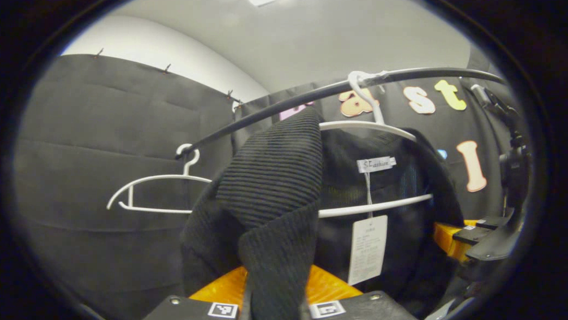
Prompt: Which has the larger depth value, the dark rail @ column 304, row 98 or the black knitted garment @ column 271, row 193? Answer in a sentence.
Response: The dark rail is deeper.

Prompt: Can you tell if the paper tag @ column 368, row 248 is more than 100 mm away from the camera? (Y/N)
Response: Y

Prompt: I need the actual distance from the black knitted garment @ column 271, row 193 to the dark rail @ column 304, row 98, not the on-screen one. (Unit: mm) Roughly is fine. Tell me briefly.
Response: Close to 207 mm.

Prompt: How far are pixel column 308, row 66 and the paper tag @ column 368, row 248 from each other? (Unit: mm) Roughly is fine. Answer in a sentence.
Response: It's about 2646 mm.

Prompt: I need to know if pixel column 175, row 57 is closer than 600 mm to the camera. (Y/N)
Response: N

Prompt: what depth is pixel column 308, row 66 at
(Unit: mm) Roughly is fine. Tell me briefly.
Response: About 2202 mm.

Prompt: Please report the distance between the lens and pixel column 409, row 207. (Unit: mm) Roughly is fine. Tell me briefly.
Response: Approximately 174 mm.

